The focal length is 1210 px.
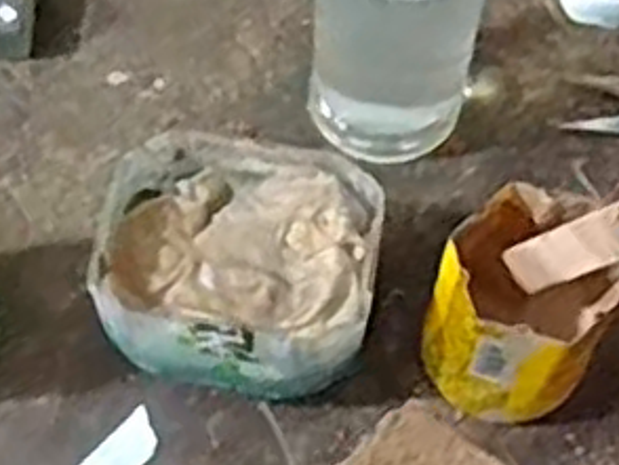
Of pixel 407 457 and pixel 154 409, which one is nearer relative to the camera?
pixel 407 457

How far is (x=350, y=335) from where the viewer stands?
426 mm

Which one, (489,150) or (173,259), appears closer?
(173,259)

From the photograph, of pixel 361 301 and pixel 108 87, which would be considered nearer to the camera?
pixel 361 301

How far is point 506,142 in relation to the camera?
532mm

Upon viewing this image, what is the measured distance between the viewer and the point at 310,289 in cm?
43.6

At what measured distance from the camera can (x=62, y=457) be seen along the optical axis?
1.510ft

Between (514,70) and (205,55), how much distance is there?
138 millimetres

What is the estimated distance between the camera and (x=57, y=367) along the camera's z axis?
476mm

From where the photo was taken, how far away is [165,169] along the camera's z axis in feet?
1.49

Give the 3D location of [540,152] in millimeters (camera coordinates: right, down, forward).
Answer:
(99, -34, 530)

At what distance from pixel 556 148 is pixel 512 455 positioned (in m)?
0.14

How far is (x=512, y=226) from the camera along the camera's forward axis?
441mm

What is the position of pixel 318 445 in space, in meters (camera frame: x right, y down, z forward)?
(0.004, 0.082, 0.466)

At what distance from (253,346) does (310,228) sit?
0.167 ft

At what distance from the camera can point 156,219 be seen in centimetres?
45.2

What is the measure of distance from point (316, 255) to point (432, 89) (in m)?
0.10

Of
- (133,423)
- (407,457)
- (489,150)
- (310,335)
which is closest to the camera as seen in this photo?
(407,457)

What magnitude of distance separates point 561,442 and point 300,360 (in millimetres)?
116

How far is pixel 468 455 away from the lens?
1.147 ft

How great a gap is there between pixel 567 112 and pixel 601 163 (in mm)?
29

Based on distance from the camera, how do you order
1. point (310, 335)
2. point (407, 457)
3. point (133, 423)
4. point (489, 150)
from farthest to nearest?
point (489, 150)
point (133, 423)
point (310, 335)
point (407, 457)

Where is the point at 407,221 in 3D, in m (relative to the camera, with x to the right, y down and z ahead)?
(0.041, -0.004, 0.508)
